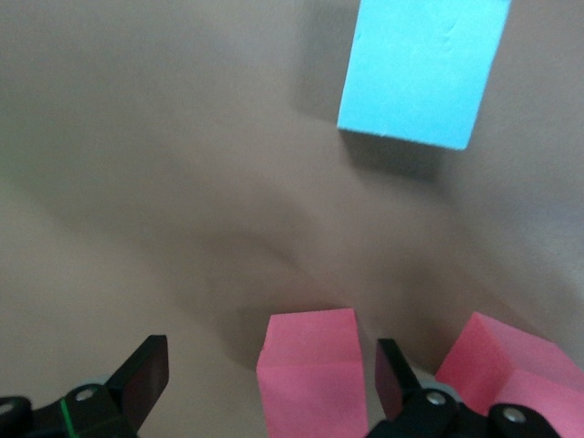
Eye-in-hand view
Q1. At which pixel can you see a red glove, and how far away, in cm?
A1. This photo doesn't show any red glove.

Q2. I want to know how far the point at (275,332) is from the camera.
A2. Roughly 22.1 centimeters

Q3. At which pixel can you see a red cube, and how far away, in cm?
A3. (310,370), 18.4 centimeters

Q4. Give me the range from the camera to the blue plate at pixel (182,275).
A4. I can't see the blue plate here.

